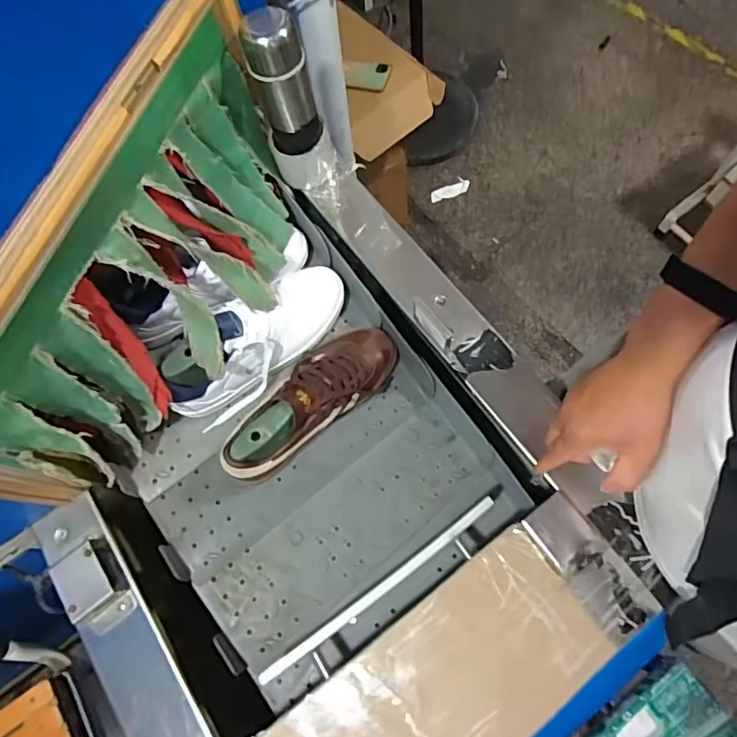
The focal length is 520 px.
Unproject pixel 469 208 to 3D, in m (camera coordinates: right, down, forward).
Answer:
(0.323, -0.509, 1.623)

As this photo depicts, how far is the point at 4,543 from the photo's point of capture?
0.662m

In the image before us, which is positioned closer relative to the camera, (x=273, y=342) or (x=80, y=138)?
(x=80, y=138)

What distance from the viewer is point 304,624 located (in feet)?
2.139

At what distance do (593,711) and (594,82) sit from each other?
1.889 m

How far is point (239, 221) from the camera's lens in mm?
648

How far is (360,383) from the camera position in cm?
65.9

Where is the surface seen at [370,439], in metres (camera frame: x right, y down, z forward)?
(0.004, 0.095, 0.713)

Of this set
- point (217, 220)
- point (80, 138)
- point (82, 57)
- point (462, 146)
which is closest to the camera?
point (80, 138)

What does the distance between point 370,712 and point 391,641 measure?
69 mm

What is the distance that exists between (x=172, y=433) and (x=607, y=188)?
4.963ft

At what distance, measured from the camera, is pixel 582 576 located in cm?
57.2

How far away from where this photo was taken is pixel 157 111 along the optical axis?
54.3cm

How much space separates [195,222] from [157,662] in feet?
1.615

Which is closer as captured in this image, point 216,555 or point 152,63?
point 152,63

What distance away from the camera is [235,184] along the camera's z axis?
66.4 centimetres

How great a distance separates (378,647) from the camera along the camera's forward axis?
0.572 m

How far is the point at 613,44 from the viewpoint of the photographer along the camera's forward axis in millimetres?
1770

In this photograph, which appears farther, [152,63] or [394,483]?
[394,483]

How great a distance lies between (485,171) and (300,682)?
1.495 meters

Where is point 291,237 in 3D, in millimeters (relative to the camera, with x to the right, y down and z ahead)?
(-108, -187, 744)

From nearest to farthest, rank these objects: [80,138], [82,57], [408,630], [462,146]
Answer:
[80,138] < [408,630] < [82,57] < [462,146]

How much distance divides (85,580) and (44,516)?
108 millimetres
